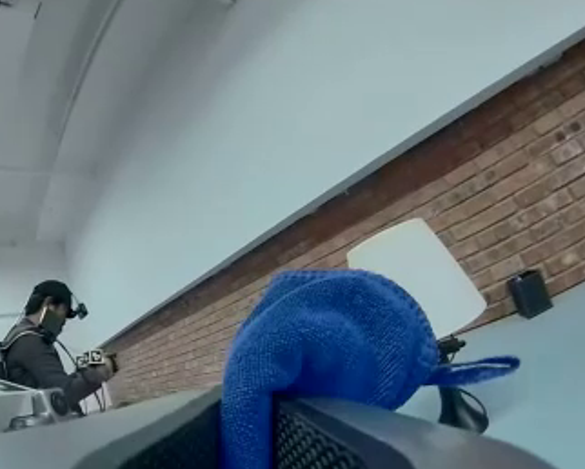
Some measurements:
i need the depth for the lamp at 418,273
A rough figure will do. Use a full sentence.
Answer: The lamp at 418,273 is at a depth of 399 millimetres.
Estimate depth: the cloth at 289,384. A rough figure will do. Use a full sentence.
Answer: Measured from the camera, the cloth at 289,384 is 91 millimetres away.
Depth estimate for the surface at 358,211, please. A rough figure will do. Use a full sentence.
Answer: From where the picture was taken, the surface at 358,211 is about 1139 millimetres away.
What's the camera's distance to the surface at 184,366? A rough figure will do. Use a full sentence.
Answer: Relative to the camera, the surface at 184,366 sits at a depth of 1763 millimetres.
